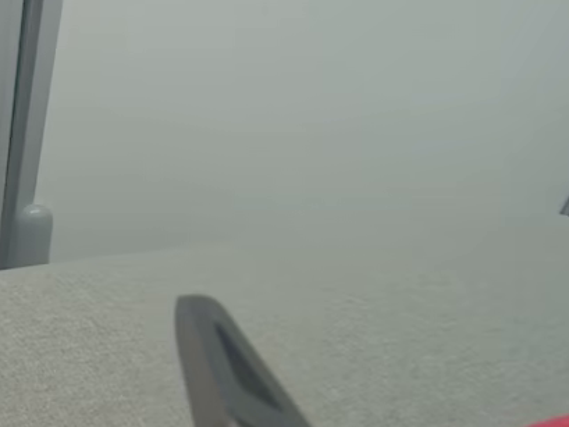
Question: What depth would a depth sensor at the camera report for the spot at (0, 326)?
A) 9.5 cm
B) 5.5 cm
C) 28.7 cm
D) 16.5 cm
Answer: C) 28.7 cm

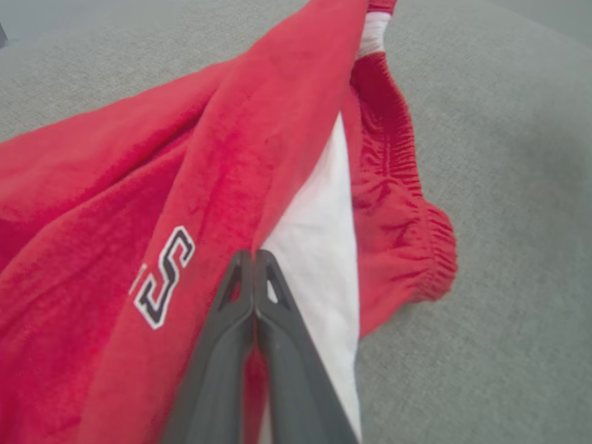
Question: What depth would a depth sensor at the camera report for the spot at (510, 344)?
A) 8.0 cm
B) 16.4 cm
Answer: B) 16.4 cm

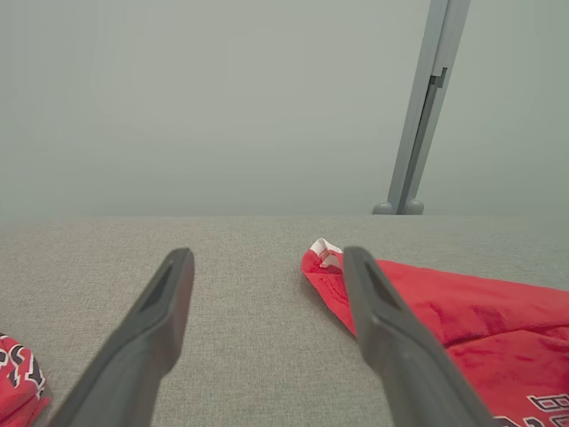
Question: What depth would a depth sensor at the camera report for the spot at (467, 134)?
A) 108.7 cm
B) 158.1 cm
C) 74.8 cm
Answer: C) 74.8 cm

